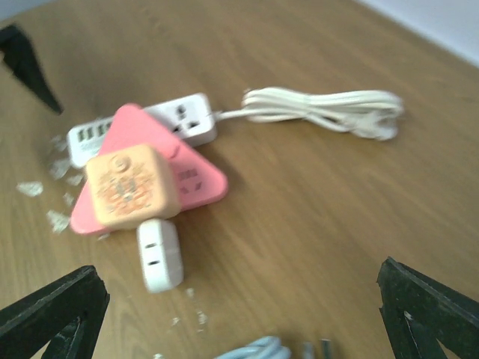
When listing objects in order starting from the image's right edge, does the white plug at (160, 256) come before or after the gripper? after
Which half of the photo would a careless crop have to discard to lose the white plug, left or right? left
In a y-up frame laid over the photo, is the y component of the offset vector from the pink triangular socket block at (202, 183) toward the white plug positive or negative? negative
